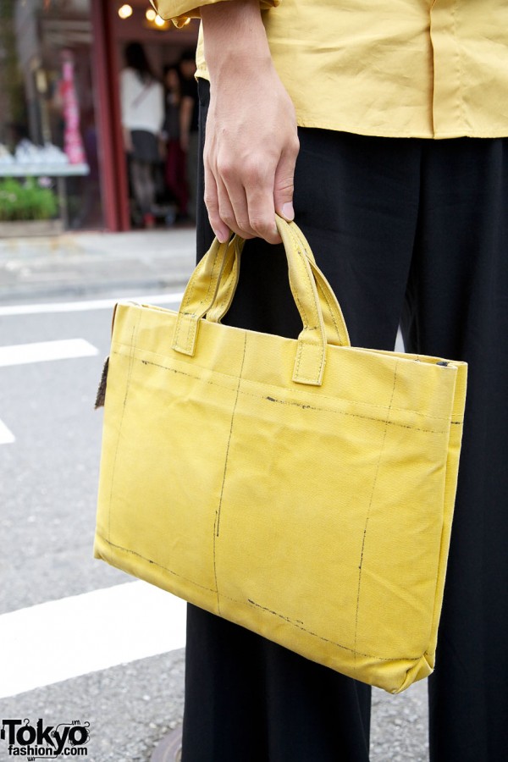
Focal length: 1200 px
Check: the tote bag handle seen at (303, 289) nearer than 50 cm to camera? no
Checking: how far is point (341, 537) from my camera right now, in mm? 1151
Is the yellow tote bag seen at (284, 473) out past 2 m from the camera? no
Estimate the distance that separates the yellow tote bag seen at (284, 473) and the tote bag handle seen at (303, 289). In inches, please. 7.2
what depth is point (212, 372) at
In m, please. 1.238
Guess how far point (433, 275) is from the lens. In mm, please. 1306
